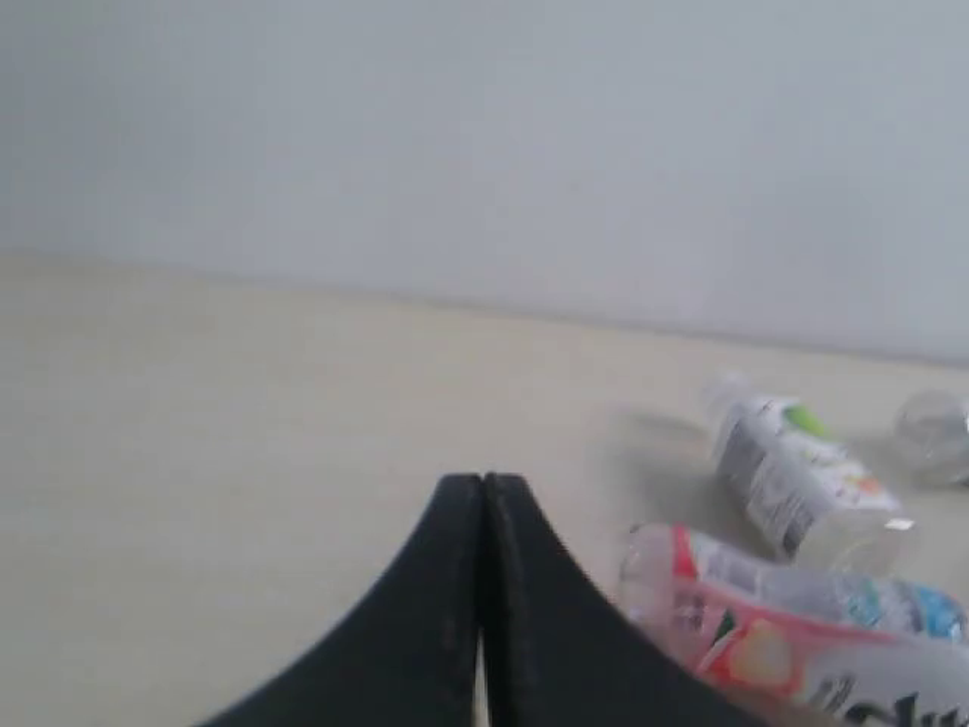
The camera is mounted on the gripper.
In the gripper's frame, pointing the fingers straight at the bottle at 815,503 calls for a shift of 182 mm right and 163 mm down.
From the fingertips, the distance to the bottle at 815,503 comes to 353 mm.
